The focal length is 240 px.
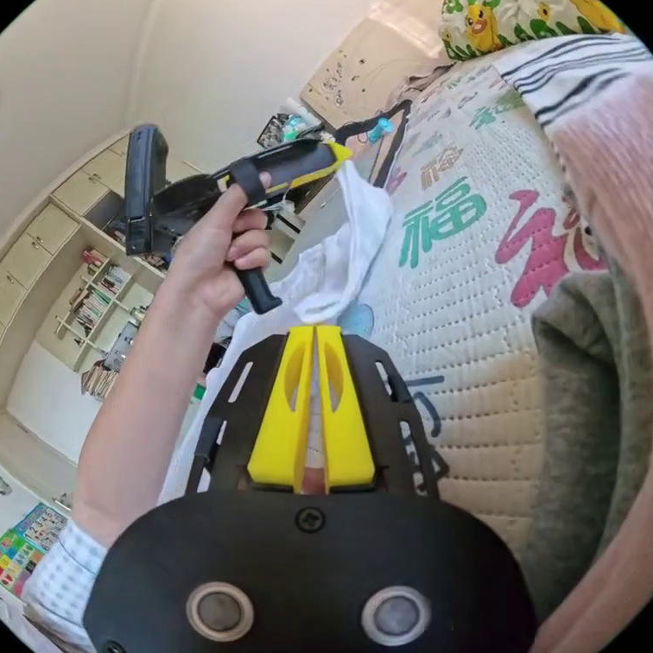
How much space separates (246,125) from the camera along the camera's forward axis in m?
2.008

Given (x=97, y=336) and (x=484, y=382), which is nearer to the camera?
(x=484, y=382)

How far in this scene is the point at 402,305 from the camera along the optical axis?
0.686 feet

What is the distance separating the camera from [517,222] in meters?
0.141

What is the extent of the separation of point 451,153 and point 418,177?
0.069 m

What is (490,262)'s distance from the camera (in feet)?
0.492

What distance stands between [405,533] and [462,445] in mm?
86

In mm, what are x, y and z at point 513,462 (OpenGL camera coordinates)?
(85, -60, -80)

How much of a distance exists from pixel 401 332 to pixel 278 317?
1.053 ft

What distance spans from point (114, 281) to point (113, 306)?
0.318 metres

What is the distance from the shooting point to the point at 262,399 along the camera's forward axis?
3.08 inches

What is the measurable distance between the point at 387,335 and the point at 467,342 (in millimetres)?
76

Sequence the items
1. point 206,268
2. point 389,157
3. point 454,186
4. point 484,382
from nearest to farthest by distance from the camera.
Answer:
point 484,382 → point 206,268 → point 454,186 → point 389,157

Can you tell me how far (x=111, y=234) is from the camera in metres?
1.930

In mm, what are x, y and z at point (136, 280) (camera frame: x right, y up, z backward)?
(-2377, 601, -2461)

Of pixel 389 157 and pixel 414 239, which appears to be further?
pixel 389 157

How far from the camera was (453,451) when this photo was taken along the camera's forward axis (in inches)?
4.25

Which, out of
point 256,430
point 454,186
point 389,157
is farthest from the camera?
point 389,157

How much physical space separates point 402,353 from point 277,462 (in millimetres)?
140

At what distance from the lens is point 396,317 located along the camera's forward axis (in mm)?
207

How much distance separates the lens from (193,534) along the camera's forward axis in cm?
3.6

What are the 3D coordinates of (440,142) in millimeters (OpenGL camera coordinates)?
(210, 328, -340)

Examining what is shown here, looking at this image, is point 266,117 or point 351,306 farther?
point 266,117
